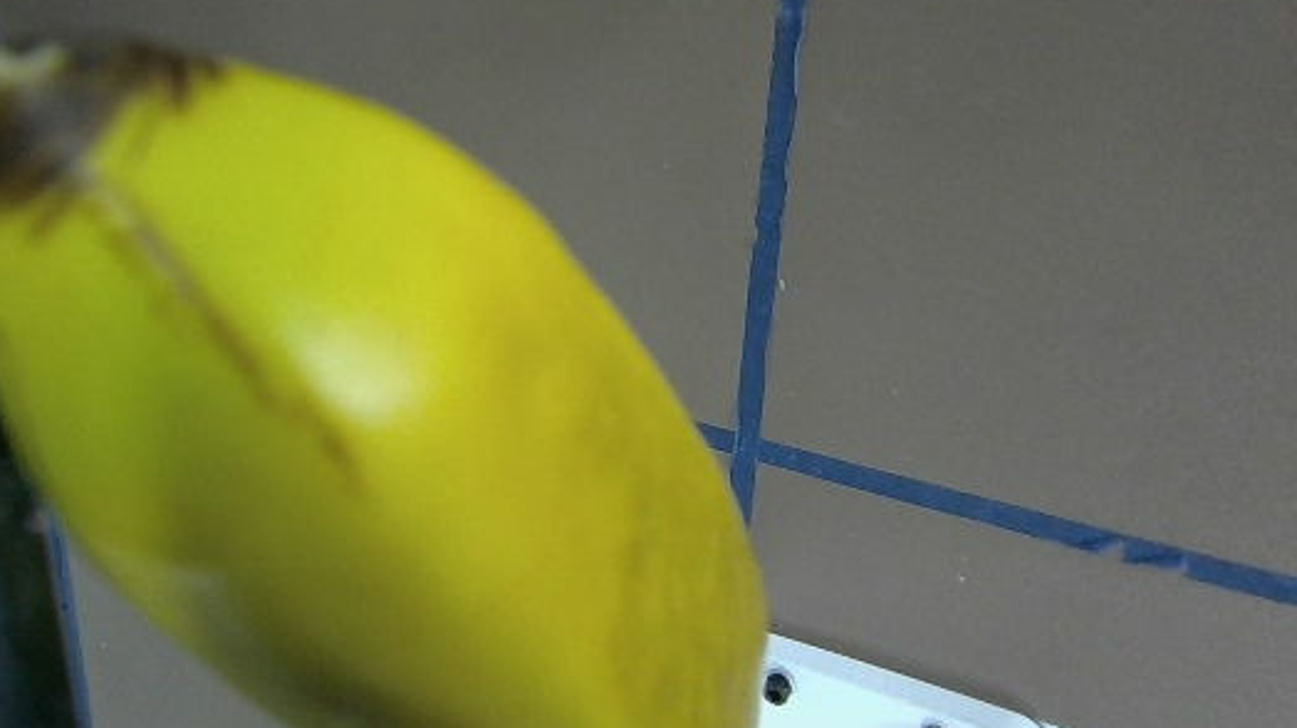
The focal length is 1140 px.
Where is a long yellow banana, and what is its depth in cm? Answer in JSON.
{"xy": [310, 377], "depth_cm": 8.8}
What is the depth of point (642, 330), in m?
0.441
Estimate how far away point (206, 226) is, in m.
0.089
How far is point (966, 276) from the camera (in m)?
0.375
